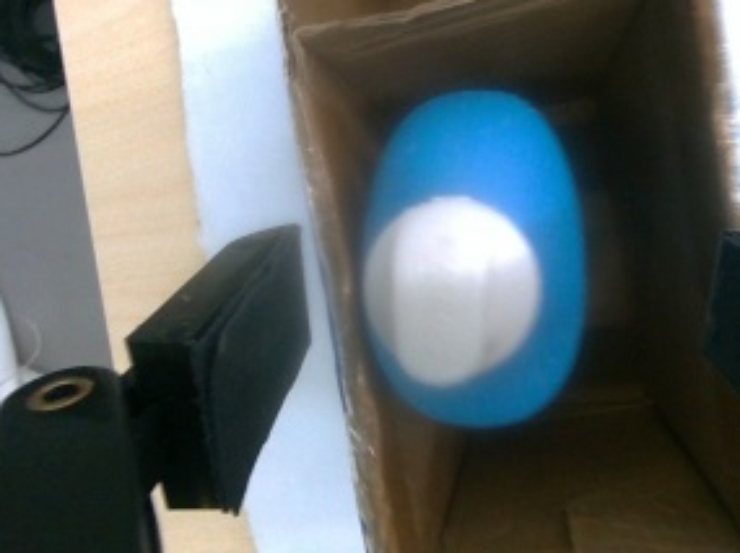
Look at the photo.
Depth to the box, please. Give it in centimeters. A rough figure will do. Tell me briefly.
The camera is 16 centimetres from the box.

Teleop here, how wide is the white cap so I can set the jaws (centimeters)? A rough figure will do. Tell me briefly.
3 centimetres or so.

